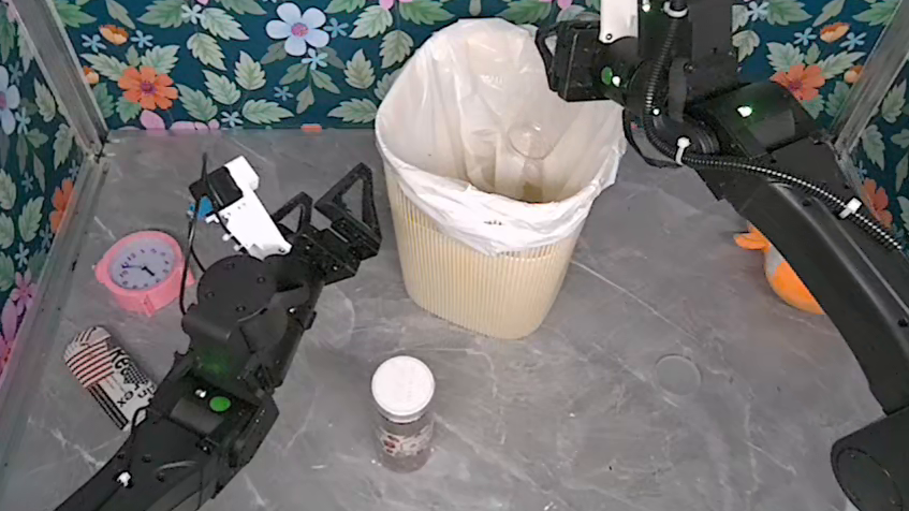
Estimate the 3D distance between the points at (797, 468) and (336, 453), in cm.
52.6
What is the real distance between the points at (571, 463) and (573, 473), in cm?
1.2
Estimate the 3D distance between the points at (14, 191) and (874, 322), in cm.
102.5
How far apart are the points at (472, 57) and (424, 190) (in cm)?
23.2
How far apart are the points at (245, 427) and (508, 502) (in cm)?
39.7
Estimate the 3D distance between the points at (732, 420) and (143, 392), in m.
0.698
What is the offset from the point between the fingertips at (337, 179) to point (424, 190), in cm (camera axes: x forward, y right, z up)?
2.5, 8.3, -1.0
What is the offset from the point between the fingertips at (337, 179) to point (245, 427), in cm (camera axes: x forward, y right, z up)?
-16.0, -5.1, -19.2
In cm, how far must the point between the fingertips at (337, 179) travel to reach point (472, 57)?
27.4
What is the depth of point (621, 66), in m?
0.656
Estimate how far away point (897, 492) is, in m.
0.492
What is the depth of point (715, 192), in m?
0.573
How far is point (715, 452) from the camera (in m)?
0.910
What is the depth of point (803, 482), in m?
0.887
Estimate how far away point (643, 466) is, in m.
0.897
